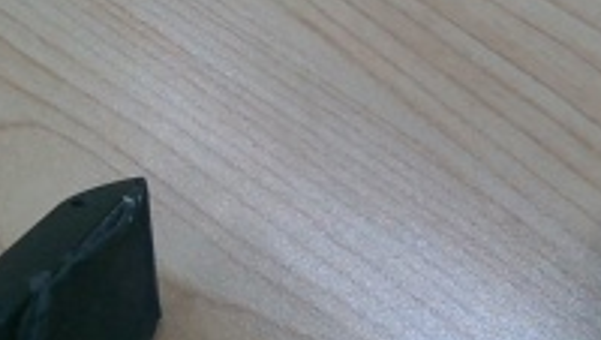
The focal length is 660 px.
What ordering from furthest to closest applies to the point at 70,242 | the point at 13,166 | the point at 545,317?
1. the point at 13,166
2. the point at 545,317
3. the point at 70,242

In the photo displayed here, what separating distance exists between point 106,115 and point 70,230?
0.168 ft

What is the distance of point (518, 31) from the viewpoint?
126mm

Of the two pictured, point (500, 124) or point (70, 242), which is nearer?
point (70, 242)

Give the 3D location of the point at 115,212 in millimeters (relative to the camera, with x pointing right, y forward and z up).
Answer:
(-22, 81, -5)

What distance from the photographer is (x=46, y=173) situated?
0.119 meters

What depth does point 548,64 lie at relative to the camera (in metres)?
0.122

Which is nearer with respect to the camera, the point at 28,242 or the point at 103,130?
the point at 28,242

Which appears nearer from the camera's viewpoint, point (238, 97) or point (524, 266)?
point (524, 266)

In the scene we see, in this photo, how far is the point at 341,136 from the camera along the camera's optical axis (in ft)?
0.387

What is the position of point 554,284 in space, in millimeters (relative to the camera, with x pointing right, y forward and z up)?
(41, 101, -18)

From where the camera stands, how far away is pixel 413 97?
0.396 feet

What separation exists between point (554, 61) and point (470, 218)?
0.038 metres

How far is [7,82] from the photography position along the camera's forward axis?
13.0 centimetres

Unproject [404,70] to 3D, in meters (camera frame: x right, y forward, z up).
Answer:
(0.020, 0.124, 0.019)

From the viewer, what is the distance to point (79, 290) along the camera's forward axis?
0.071m

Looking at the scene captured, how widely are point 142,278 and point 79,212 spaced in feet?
0.038

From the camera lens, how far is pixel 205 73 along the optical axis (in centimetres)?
12.7

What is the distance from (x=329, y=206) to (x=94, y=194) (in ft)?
0.131

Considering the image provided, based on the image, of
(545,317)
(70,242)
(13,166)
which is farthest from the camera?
(13,166)

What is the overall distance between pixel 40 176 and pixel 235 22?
47 mm

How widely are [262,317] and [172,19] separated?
65 mm

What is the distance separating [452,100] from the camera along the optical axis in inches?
4.71
